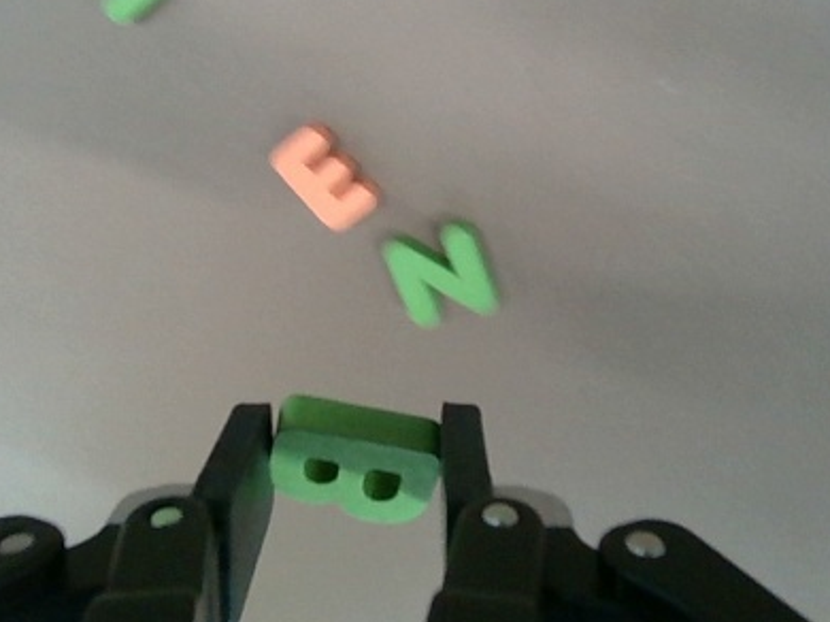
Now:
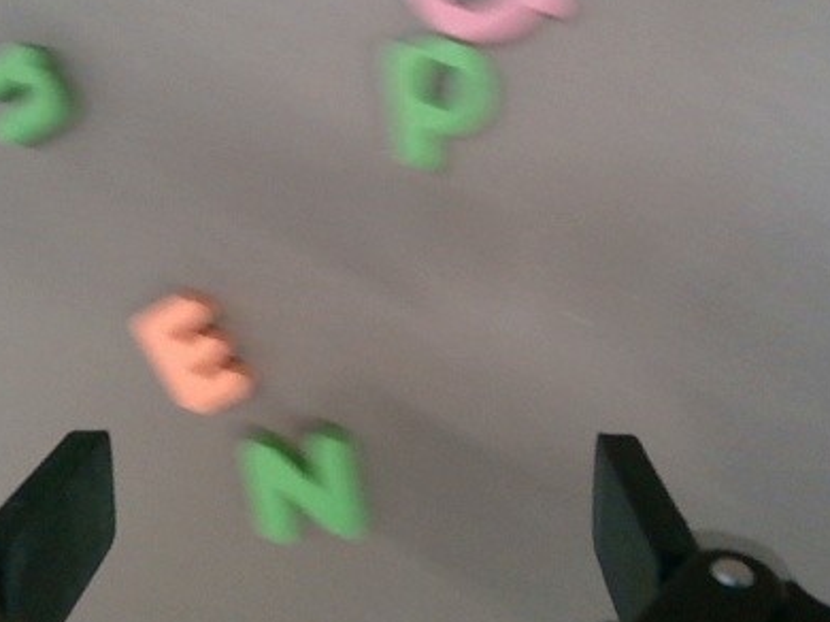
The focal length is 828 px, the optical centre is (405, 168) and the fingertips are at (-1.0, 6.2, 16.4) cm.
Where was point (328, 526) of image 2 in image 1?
[468, 306]
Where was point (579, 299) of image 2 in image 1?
[662, 68]
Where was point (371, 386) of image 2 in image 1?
[484, 179]
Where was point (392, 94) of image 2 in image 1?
out of view
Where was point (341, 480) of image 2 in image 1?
[472, 264]
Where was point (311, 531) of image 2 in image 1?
[455, 312]
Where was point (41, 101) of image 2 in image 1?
out of view
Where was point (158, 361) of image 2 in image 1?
[297, 190]
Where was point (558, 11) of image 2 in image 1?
out of view
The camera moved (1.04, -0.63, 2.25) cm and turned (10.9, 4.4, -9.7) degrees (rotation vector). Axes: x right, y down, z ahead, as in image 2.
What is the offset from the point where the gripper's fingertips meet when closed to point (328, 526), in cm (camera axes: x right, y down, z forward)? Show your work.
In image 1: (468, 306)
Lens distortion: small
With the camera's turn undone = (468, 306) rotated by (-10.9, -4.4, 9.7) degrees = (367, 478)
Disparity in y = 478 − 526 = -48 px
Pixels from centre = 478 − 168 = 310 px
Depth = (focal length × move down − pixels from centre × move ahead) / disparity = (828 × (-0.63) − 310 × 2.25) / (-48) = (-521.64 − 697.5) / (-48) = -1219.14 / (-48) = 25.4 cm
Right of the camera = (x − centre x) × depth / focal length = (328 − 405) × 25.4 / 828 = -2.4 cm
Down from the camera = (y − centre y) × depth / focal length = (526 − 168) × 25.4 / 828 = 11.0 cm
Offset = (right, down, depth) − fingertips = (-2.4, 11.0, 25.4) − (-1.0, 6.2, 16.4) = (-1.4, 4.8, 9.0) cm
Would closing now pinch that exact spot? no
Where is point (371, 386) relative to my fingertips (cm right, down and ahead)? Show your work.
In image 1: (484, 179)
Lens distortion: small
With the camera's turn undone = (484, 179) rotated by (-10.9, -4.4, 9.7) degrees = (405, 346)
Disparity in y = 346 − 386 = -40 px
Pixels from centre = 346 − 168 = 178 px
Depth = (focal length × move down − pixels from centre × move ahead) / disparity = (828 × (-0.63) − 178 × 2.25) / (-40) = (-521.64 − 400.5) / (-40) = -922.14 / (-40) = 23.1 cm
Right of the camera = (x − centre x) × depth / focal length = (371 − 405) × 23.1 / 828 = -0.9 cm
Down from the camera = (y − centre y) × depth / focal length = (386 − 168) × 23.1 / 828 = 6.1 cm
Offset = (right, down, depth) − fingertips = (-0.9, 6.1, 23.1) − (-1.0, 6.2, 16.4) = (0.1, -0.1, 6.7) cm
Would closing now pinch that exact spot? no
